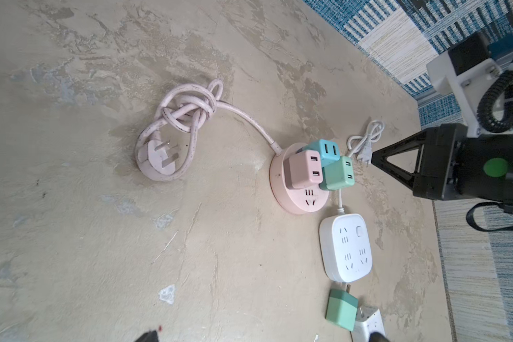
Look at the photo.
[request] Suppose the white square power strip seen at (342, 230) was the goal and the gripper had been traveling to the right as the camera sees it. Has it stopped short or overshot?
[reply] Stopped short.
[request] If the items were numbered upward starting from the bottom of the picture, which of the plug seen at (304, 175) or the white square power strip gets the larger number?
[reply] The plug.
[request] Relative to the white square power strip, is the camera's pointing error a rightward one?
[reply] No.
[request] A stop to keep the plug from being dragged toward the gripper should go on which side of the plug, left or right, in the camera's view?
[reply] Left.
